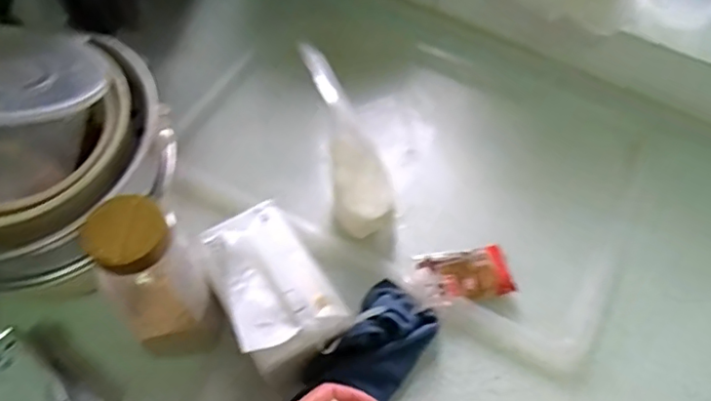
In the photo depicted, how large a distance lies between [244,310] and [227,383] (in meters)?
0.110

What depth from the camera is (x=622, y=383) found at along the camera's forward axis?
57.6cm

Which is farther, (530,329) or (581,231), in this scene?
(581,231)

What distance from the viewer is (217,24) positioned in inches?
33.63

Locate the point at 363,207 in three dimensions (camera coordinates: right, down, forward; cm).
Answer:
(0.8, 0.7, 60.6)

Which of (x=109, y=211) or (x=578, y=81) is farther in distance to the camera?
(x=578, y=81)

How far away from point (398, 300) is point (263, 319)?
14.9cm

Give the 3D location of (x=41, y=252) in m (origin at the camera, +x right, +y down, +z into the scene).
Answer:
(-0.260, 0.043, 0.492)

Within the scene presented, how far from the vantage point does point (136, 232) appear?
454 millimetres

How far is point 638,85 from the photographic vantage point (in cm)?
73.0

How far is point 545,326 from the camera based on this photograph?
2.027 ft

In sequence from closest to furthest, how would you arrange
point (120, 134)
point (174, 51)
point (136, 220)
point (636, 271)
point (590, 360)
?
point (136, 220), point (120, 134), point (590, 360), point (636, 271), point (174, 51)

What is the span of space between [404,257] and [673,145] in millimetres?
372

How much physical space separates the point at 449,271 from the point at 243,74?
411 mm

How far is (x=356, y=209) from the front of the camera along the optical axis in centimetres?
61.8

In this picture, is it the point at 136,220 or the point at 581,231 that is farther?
the point at 581,231

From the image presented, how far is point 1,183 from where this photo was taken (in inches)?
20.43

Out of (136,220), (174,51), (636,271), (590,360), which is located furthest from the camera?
(174,51)

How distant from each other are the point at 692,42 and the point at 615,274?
32.0 centimetres

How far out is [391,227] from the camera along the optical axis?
659 mm

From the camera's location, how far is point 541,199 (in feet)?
2.404

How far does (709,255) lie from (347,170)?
433mm

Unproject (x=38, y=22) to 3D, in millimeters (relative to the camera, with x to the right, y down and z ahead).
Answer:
(-327, -183, 612)
